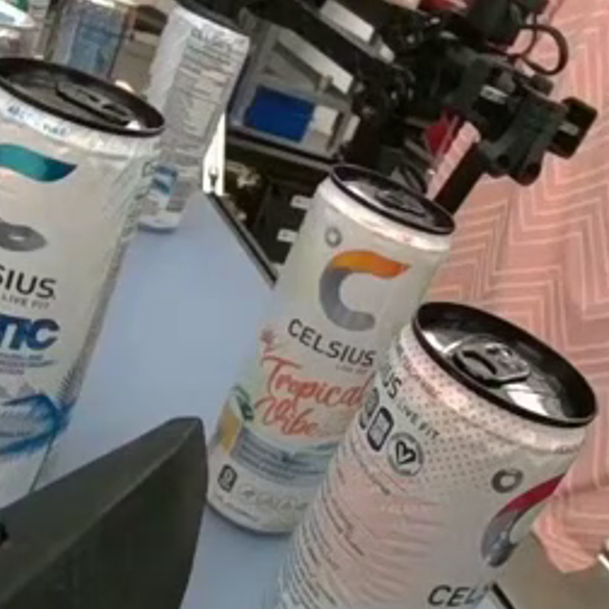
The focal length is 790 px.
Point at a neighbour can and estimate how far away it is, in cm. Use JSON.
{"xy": [460, 445], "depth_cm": 19.1}
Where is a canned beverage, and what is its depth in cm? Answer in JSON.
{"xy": [59, 155], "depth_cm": 23.1}
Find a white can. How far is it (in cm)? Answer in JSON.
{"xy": [204, 47], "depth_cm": 56.4}
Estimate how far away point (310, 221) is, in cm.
29.8
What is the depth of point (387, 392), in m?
0.200
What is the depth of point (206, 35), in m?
0.561
